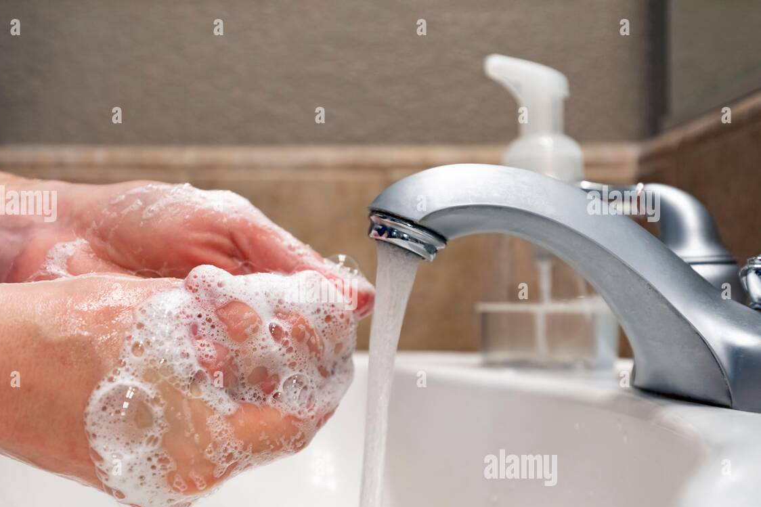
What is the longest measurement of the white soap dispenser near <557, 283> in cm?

16.9

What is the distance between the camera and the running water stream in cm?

45.6

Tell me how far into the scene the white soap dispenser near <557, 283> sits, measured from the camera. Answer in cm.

68.2

